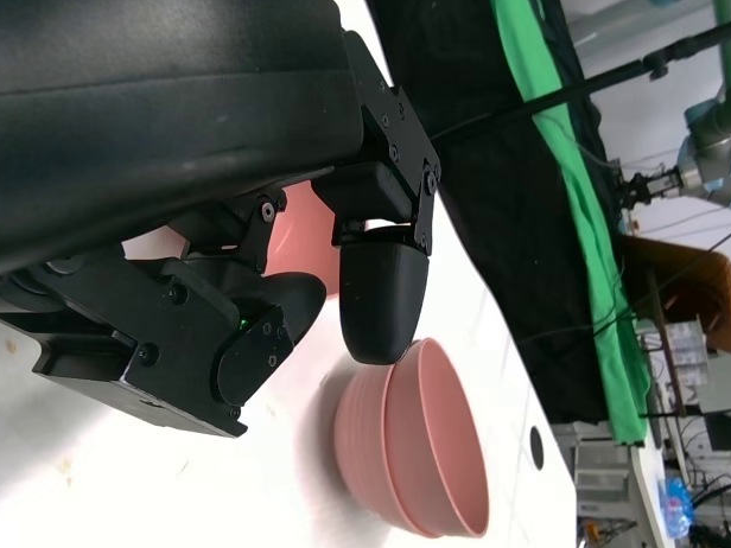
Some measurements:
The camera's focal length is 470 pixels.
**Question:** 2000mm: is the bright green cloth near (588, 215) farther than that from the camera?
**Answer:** nope

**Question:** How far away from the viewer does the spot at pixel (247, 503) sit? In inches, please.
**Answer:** The distance from the camera to the spot at pixel (247, 503) is 9.2in.

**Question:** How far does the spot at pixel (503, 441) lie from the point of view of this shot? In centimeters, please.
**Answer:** The distance between the lens and the spot at pixel (503, 441) is 55.0cm.

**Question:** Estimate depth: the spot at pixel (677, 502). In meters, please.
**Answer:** From the lens, the spot at pixel (677, 502) is about 1.262m away.

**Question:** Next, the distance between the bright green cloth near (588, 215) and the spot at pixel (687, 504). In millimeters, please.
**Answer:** Going straight from the bright green cloth near (588, 215) to the spot at pixel (687, 504) covers 988mm.

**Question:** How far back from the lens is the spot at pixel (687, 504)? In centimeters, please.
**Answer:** From the lens, the spot at pixel (687, 504) is about 128.7cm away.

